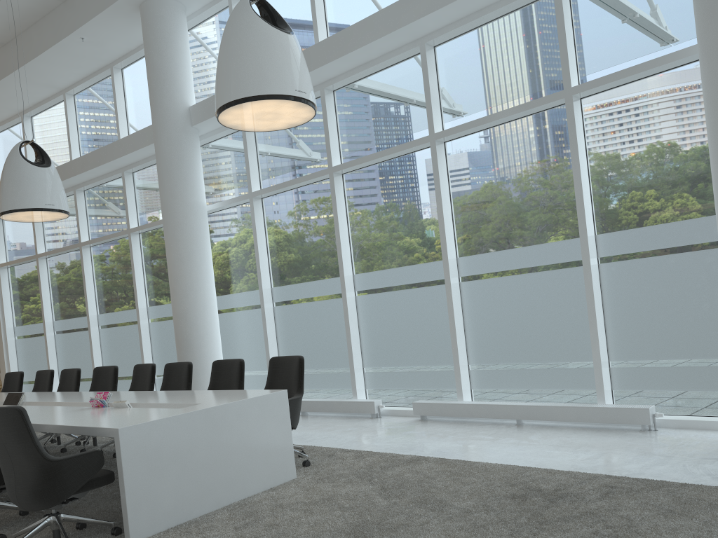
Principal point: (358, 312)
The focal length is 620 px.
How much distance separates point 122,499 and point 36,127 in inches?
450

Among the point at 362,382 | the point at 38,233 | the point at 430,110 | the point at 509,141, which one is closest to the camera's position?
the point at 509,141

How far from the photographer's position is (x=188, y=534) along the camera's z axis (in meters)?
3.95

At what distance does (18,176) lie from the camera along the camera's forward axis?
26.8 feet

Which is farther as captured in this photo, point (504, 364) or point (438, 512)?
point (504, 364)

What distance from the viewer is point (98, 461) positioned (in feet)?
12.8

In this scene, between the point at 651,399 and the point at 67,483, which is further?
the point at 651,399

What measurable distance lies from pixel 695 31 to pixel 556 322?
282 centimetres

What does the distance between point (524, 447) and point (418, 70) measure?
4.45m

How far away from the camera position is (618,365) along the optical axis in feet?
19.4

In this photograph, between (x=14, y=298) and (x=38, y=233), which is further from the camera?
(x=14, y=298)

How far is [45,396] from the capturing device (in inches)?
273

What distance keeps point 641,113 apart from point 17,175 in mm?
7492

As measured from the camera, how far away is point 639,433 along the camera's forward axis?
5.37 meters

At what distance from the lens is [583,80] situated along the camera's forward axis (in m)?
5.94

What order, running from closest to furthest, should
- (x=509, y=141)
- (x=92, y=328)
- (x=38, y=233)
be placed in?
1. (x=509, y=141)
2. (x=92, y=328)
3. (x=38, y=233)

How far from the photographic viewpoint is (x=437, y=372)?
733 centimetres

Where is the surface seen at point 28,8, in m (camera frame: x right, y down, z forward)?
(-5.28, -4.85, 9.94)

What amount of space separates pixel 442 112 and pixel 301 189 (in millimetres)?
2400

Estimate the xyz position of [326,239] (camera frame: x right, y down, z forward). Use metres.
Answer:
(-0.44, -0.98, 8.36)

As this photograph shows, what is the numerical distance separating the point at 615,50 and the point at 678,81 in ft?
2.19

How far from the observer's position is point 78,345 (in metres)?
12.4

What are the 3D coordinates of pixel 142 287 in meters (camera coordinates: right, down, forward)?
(-3.84, -0.44, 11.05)
